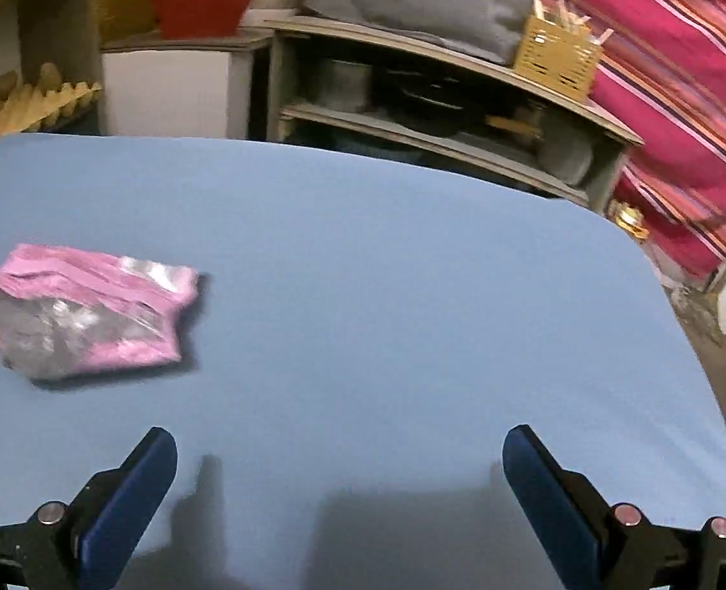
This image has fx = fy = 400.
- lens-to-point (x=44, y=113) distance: 0.476 m
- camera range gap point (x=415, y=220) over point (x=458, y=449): 0.106 m
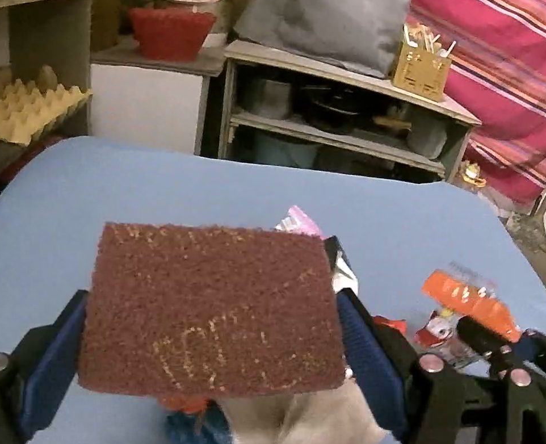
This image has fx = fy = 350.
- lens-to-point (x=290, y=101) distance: 1.014 m
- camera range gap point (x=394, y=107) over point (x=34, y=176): 0.704 m
